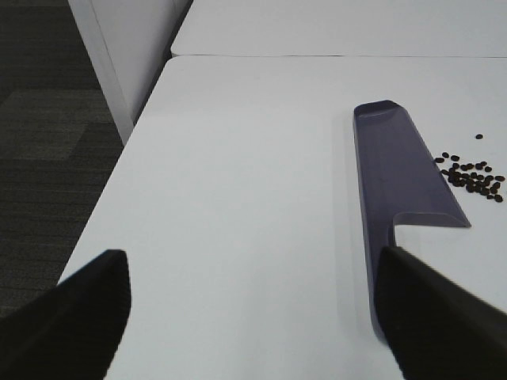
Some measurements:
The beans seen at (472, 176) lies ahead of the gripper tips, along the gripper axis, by 0.340 m.
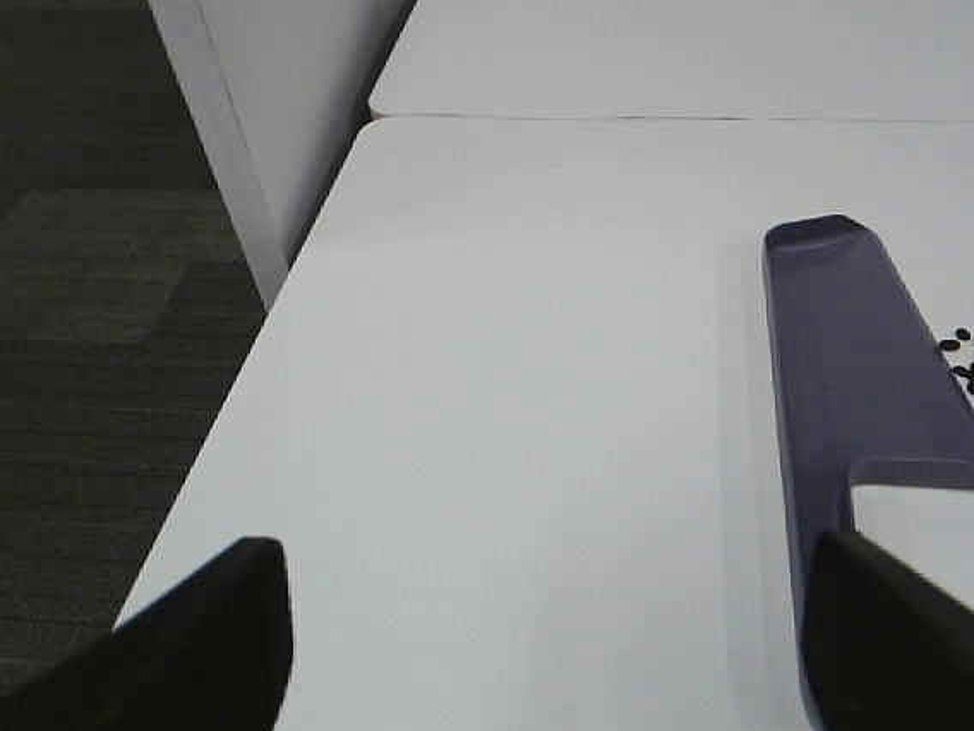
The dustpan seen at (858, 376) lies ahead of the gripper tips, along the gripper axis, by 0.348 m.
